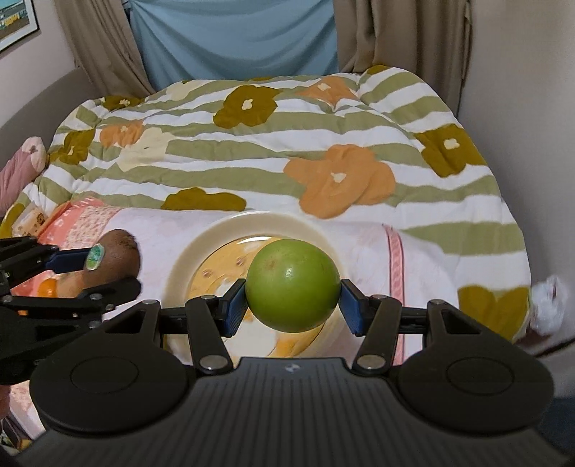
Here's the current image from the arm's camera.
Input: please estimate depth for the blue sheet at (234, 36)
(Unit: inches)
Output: Approximately 45.8 in.
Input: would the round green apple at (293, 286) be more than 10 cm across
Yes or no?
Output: no
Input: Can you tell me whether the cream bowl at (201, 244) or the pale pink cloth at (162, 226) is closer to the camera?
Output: Should be the cream bowl.
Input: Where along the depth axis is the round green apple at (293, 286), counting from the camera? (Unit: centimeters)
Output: 11.3 cm.
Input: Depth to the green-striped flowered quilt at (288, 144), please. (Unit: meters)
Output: The camera is 0.756 m from the green-striped flowered quilt at (288, 144).
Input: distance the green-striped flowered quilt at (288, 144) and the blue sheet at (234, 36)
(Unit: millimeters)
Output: About 916 mm, straight-line.
